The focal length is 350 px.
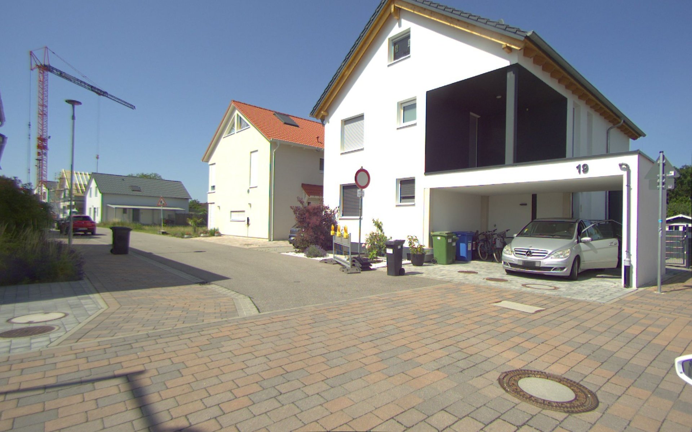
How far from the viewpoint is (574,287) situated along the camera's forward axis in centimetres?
752

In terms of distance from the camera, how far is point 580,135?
1447 cm

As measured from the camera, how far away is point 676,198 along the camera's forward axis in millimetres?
33267

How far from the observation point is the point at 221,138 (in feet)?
85.2

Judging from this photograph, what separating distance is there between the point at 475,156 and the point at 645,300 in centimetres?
992

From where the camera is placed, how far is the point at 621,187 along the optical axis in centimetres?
836

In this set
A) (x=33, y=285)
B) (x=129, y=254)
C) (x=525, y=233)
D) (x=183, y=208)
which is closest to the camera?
(x=33, y=285)

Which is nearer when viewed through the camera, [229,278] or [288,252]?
[229,278]

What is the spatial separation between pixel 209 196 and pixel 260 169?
807cm

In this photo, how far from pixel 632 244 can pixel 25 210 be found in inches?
719

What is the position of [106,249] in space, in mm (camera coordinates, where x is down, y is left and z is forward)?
(1193, 9634, 14123)

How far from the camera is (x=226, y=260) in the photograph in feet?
38.8

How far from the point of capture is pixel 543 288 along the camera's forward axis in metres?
7.35

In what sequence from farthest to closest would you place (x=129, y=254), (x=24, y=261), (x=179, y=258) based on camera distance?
(x=129, y=254) > (x=179, y=258) > (x=24, y=261)

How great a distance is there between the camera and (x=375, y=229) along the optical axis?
46.9ft

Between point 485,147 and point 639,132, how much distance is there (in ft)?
35.5

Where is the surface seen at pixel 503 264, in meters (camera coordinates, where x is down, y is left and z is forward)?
(1.20, -4.24, 9.73)

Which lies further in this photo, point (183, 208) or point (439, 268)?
point (183, 208)

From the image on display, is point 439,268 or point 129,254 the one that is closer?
point 439,268

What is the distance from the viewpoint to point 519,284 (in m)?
7.63

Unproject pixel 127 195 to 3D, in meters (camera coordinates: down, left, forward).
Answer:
(-3.46, 34.60, 55.49)

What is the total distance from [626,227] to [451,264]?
4.40 metres

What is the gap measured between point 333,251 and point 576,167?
8.39 m
